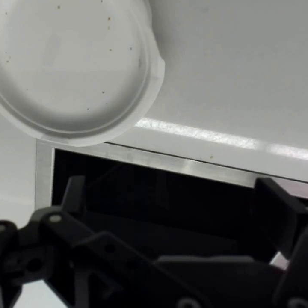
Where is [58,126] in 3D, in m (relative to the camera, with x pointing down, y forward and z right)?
(-0.026, 0.276, -0.087)

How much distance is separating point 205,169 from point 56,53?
0.168 m

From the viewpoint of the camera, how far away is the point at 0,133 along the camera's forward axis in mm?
282

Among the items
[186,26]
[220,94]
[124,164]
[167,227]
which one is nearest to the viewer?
[186,26]

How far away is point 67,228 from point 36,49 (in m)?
0.181

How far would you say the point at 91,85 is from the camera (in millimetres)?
254

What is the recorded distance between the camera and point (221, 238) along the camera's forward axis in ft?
1.176

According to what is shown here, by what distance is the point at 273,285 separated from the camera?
9.0cm

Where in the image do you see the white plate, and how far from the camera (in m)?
(64,73), 0.248 m

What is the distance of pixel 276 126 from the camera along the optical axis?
0.277 metres

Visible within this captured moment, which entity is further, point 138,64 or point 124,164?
point 124,164

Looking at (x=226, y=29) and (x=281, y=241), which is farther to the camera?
(x=226, y=29)

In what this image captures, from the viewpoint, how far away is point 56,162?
30.0cm

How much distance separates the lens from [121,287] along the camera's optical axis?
78 millimetres

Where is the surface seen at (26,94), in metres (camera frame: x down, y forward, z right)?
(-0.052, 0.259, -0.110)

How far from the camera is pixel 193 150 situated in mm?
290

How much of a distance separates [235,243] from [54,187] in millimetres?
207

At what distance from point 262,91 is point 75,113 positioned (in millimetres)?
152
